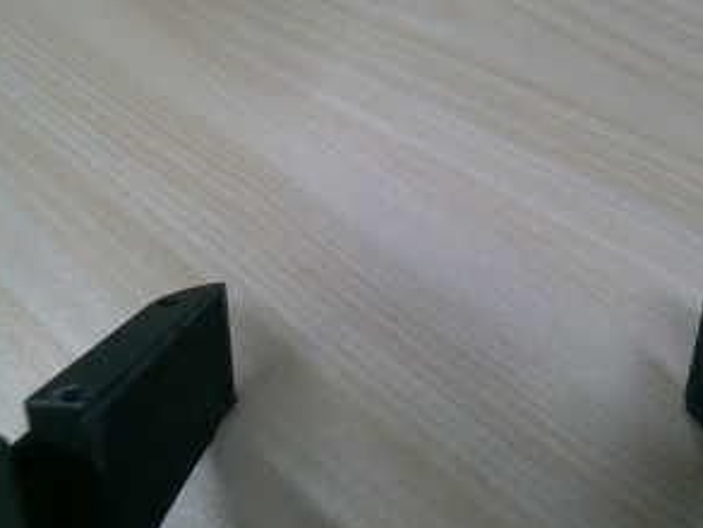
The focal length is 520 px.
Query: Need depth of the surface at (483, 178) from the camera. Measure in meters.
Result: 0.121
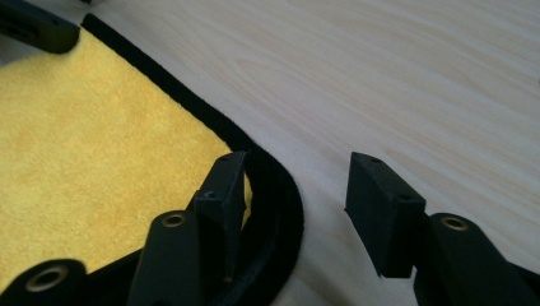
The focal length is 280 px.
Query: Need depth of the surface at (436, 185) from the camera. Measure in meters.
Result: 0.122
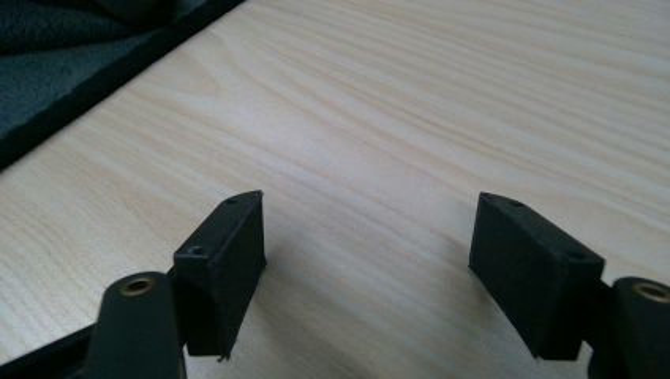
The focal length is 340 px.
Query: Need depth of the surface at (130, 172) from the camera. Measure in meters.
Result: 0.124
